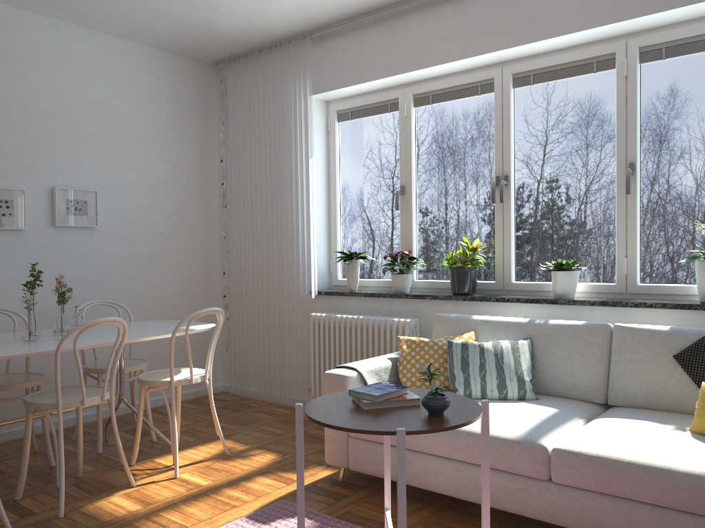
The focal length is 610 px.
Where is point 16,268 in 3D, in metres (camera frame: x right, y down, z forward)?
(-2.27, -0.04, 4.12)

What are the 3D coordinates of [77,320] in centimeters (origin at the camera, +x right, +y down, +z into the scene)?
(-163, 27, 362)

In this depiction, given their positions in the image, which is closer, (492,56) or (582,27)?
(582,27)

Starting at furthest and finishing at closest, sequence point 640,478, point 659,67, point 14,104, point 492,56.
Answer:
point 14,104 → point 492,56 → point 659,67 → point 640,478

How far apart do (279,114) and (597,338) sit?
2.97 meters

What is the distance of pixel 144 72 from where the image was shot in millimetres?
4859

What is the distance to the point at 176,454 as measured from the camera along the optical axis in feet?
11.0

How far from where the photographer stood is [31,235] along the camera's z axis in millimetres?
4193

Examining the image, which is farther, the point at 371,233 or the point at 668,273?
the point at 371,233

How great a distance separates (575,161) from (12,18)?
3.79 metres

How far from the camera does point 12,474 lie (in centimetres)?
342

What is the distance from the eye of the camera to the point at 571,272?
140 inches

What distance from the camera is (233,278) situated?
524 cm

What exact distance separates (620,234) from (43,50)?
399cm

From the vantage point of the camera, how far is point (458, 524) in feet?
8.92

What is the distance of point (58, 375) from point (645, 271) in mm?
3163

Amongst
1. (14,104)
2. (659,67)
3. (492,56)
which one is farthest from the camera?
(14,104)

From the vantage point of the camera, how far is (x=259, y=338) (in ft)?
16.6

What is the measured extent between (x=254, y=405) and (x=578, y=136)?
10.3 ft

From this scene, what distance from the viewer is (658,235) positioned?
11.3 feet

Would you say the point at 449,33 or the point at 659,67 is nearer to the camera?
the point at 659,67

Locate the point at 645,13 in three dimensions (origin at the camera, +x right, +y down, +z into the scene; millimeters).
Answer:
(1542, -1377, 3213)

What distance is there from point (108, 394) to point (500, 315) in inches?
90.3
